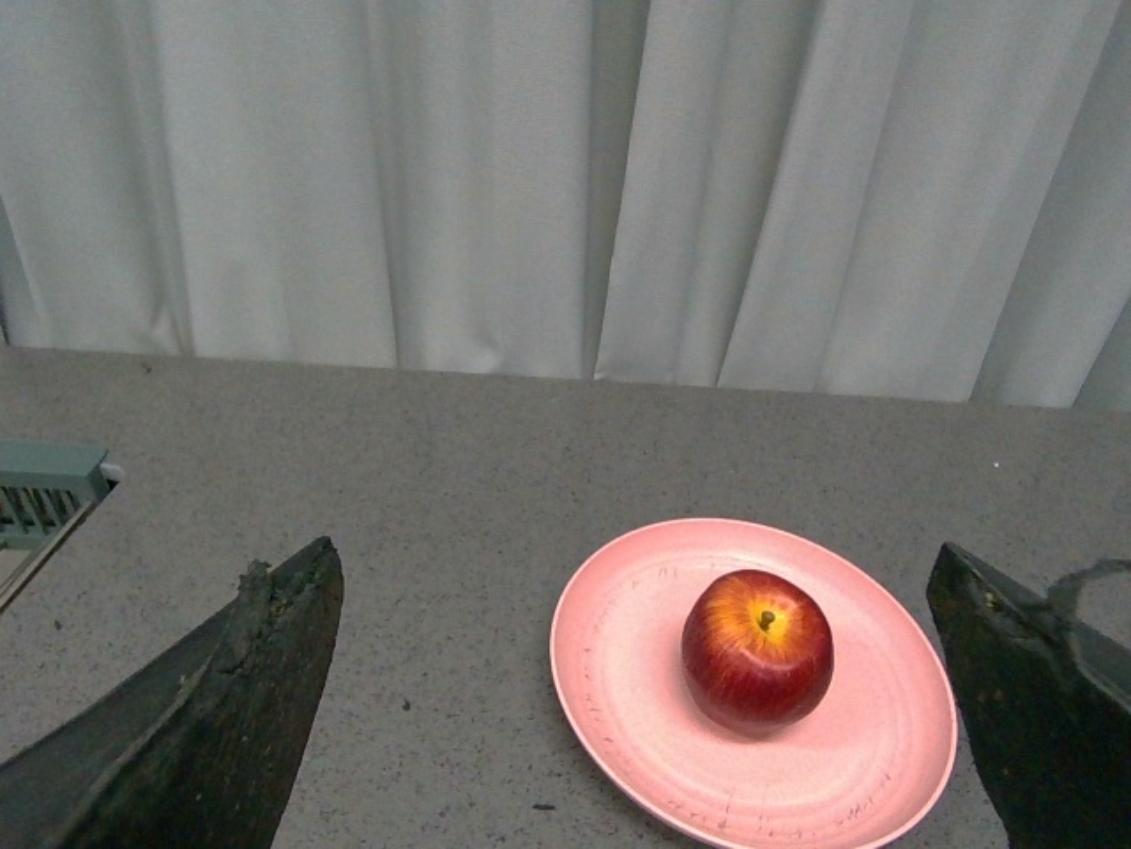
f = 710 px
- the apple real width: 3.0 inches
- the plate z distance from camera: 14.4 inches
- depth of the apple: 13.7 inches
